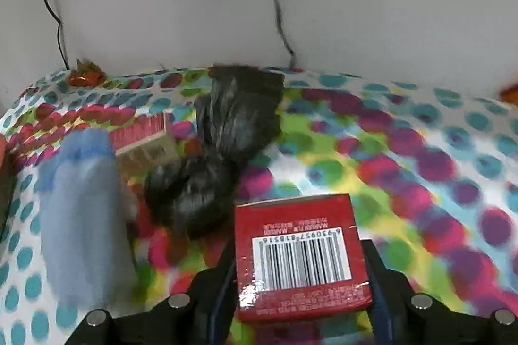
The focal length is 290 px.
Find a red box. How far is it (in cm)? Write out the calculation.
Pixel: (300, 257)
Edge pixels: (235, 265), (363, 251)
Span in the image = √((363 - 235)² + (265 - 251)²) = 129 px
Actual span ≈ 4.3 cm
Depth = focal length × actual span / span in the image = 290 × 4.3 / 129 = 9.7 cm
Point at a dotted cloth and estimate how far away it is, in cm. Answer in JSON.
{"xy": [469, 219], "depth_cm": 14.9}
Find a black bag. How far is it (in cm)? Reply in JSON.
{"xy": [215, 163], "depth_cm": 16.1}
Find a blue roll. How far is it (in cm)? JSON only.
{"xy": [80, 210], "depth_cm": 11.1}
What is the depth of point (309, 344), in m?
0.115
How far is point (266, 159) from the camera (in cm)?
19.7
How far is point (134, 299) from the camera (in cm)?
13.1
